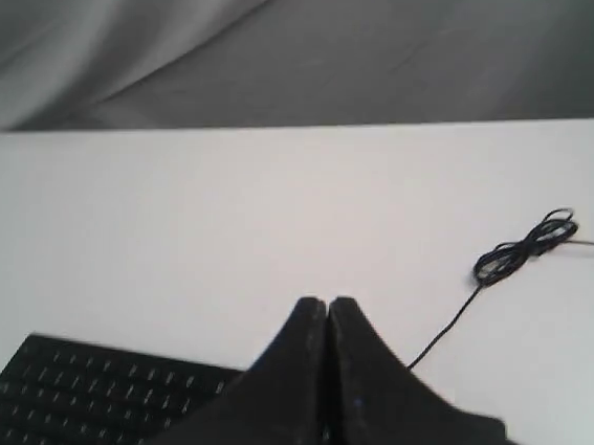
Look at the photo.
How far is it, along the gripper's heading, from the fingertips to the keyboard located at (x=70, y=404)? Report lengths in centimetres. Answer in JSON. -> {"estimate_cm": 25.2}
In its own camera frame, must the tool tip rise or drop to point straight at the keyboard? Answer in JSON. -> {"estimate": "down"}
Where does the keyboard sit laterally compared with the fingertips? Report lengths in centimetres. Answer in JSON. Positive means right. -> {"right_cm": -20.5}
